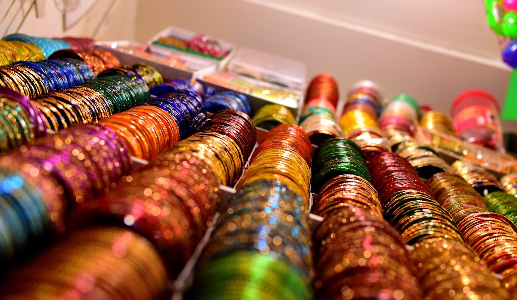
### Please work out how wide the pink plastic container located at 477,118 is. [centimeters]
It's about 9.2 cm across.

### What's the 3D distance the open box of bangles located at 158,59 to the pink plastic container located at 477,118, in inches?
The distance is about 22.3 in.

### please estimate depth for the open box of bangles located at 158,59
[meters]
About 0.833 m.

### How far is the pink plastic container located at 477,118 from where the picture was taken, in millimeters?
Roughly 965 mm from the viewpoint.

